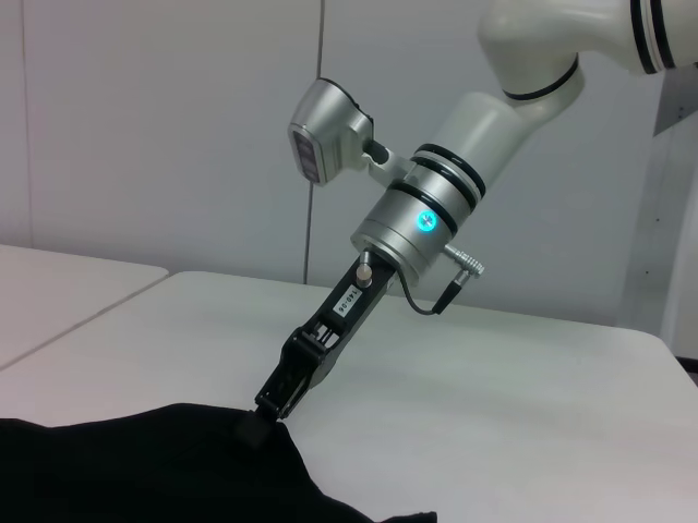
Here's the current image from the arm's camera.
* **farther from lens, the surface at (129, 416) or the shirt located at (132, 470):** The surface at (129, 416).
